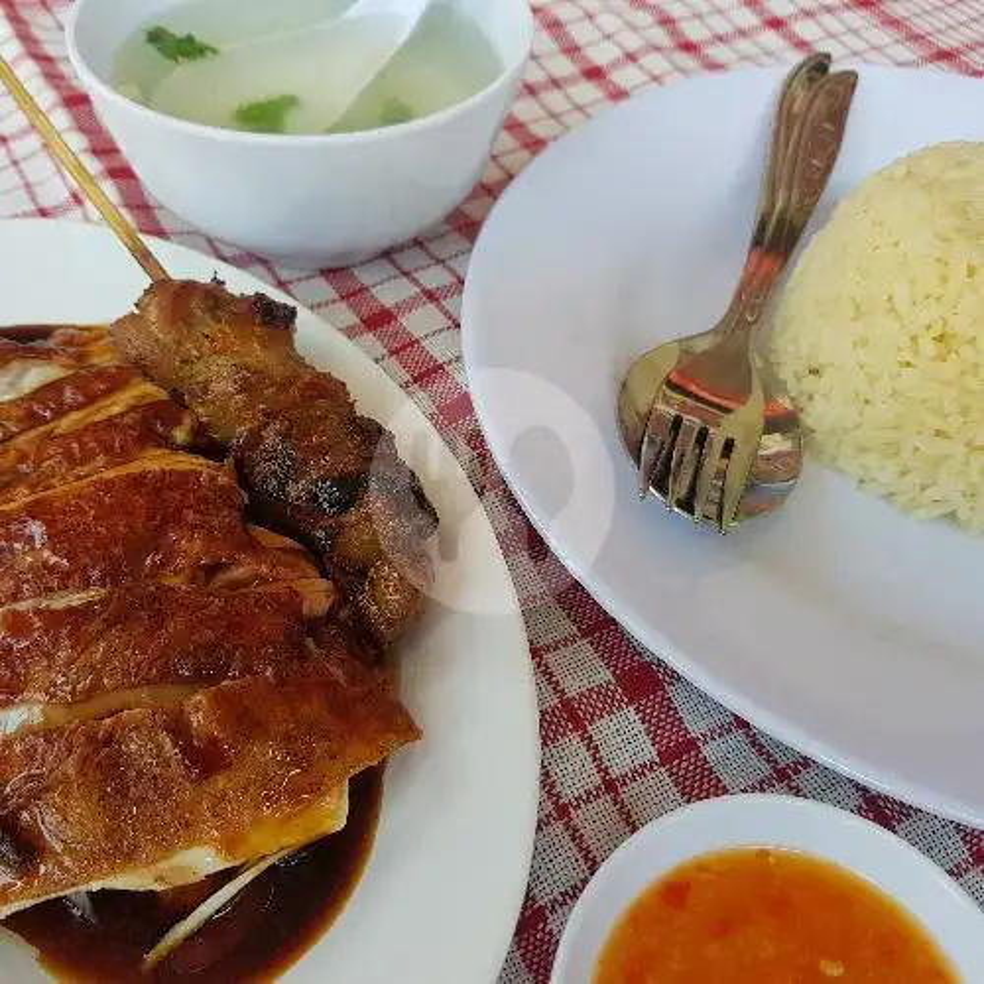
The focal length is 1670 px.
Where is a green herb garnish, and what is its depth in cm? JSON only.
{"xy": [178, 46], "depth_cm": 58.8}
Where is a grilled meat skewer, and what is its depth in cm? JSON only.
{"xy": [294, 441], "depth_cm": 46.5}
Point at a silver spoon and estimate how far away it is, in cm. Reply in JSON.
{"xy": [717, 370], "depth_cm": 52.9}
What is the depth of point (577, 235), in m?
0.570
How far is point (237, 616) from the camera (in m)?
0.419
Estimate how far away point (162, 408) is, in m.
0.466
